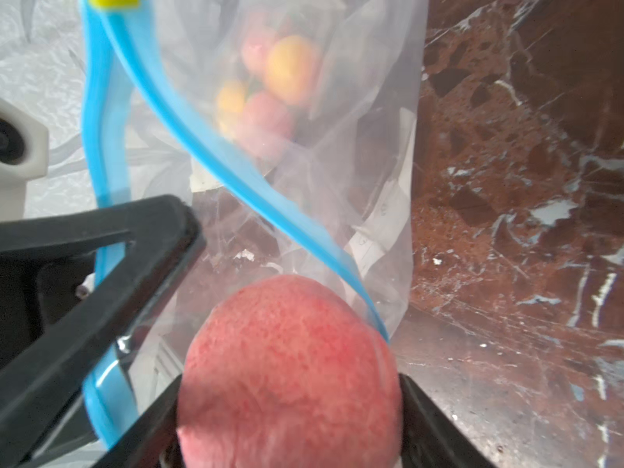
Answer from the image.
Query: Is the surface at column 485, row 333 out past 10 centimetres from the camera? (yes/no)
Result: yes
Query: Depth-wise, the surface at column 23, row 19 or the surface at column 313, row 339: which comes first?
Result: the surface at column 313, row 339
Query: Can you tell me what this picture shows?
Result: A black gripper holds a round, reddish object by a clear plastic bag with blue strips, above a brown marbled surface.
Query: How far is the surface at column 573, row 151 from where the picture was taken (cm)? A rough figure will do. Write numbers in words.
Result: nineteen centimetres
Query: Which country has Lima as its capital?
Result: Lima is the capital of Peru.
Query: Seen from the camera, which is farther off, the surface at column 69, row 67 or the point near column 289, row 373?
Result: the surface at column 69, row 67
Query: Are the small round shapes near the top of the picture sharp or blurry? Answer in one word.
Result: Blurry.
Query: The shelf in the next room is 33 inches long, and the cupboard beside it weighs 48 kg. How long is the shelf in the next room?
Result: The shelf is 33 inches long.
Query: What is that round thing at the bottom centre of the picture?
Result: It's a round, pinkish-red object that looks like a piece of fruit.
